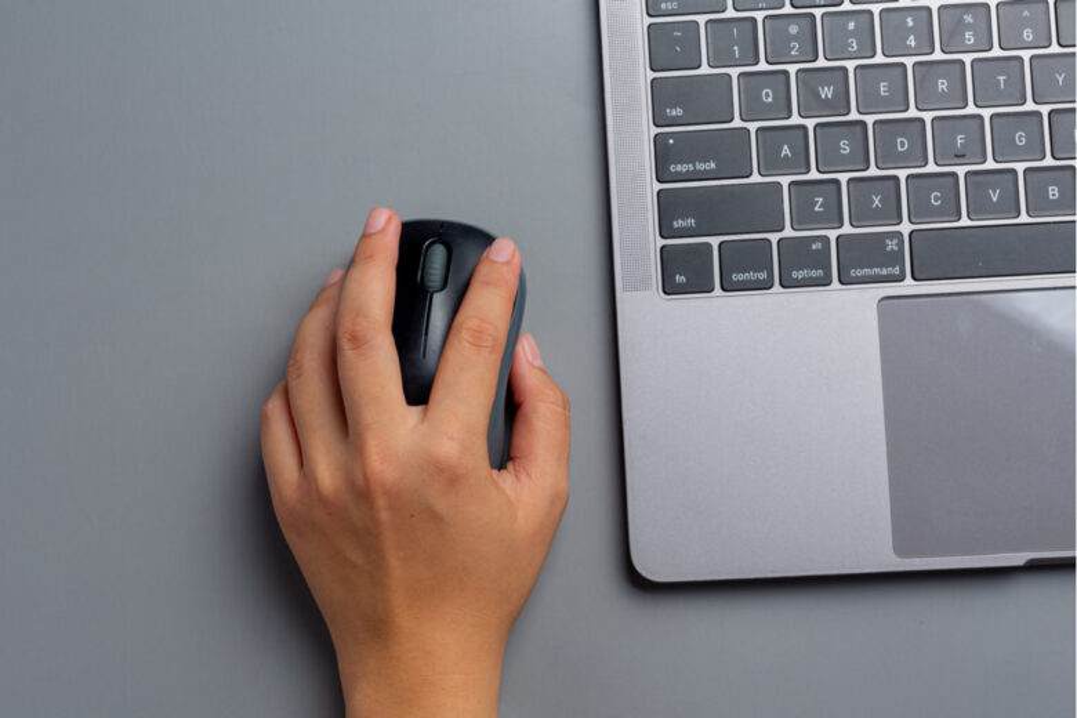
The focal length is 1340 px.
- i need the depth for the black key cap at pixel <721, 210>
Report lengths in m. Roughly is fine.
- approx. 0.45m
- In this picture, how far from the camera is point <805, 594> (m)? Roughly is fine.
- approx. 0.45m
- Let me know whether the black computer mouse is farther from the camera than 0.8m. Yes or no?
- no
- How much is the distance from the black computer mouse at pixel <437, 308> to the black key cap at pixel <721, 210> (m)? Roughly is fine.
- approx. 0.10m
